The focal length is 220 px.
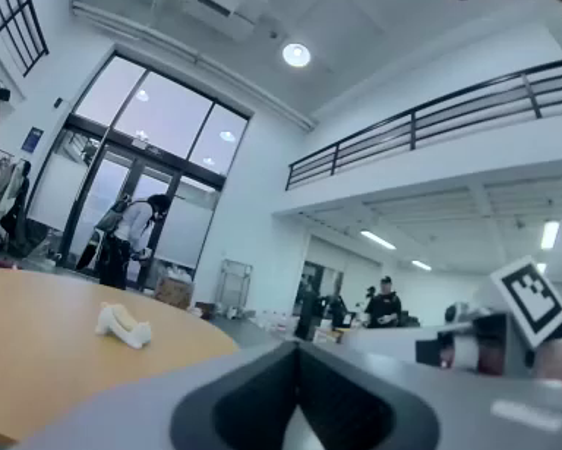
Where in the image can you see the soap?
(123, 327)

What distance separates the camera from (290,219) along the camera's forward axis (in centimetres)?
450.2

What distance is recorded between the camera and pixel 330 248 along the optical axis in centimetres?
517.1

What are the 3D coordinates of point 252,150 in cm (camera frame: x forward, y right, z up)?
(411.5, -54.6, 143.3)

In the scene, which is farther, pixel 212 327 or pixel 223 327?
pixel 223 327

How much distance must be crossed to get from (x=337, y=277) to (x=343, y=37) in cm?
498.0

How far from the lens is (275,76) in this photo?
4.057 m

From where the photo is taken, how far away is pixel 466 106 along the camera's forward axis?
70.10 inches

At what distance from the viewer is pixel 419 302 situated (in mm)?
4789

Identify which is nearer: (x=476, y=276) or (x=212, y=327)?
(x=212, y=327)

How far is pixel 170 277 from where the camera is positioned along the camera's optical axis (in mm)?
3057

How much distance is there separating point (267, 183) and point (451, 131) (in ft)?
10.299

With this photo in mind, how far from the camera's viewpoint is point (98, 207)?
2926 mm

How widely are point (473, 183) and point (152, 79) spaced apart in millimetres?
5014

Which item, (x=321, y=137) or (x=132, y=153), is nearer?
(x=132, y=153)

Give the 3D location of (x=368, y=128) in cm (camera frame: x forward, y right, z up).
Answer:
(296.8, 126.1, 142.0)

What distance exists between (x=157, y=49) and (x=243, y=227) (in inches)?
144.35

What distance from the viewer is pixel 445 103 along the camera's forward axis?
6.589ft
